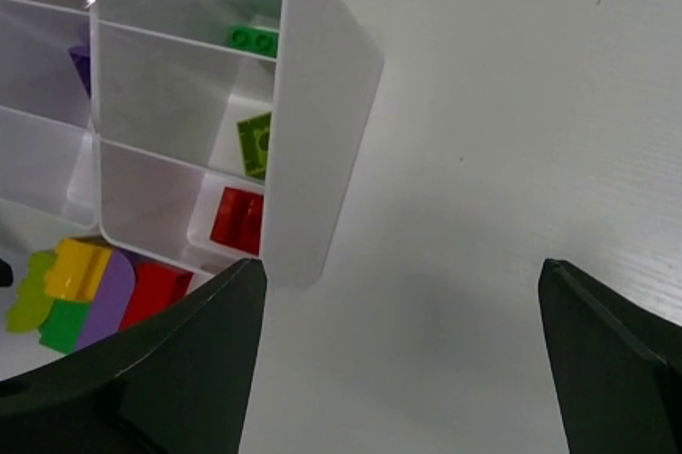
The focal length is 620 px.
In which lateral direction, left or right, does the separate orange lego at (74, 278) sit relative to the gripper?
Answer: Should be left.
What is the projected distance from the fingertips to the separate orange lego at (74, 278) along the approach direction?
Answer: About 9.7 centimeters, forward only.
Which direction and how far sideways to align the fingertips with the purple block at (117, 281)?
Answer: For the purple block at (117, 281): 15.7 centimeters to the left.
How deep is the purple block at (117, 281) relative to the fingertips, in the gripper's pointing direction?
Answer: About 9.8 centimeters along the axis.
